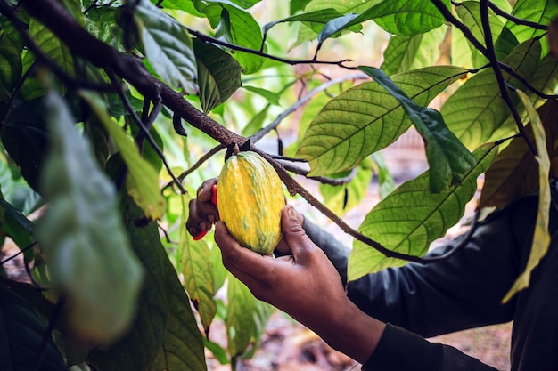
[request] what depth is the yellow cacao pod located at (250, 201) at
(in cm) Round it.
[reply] 105 centimeters.
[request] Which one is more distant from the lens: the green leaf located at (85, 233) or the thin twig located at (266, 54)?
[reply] Probably the thin twig.
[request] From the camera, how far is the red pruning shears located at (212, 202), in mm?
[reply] Estimated at 1204 millimeters.
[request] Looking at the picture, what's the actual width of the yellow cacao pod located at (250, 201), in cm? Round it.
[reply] 8 centimeters
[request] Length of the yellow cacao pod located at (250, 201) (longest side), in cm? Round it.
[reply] Around 13 centimeters, longest side.
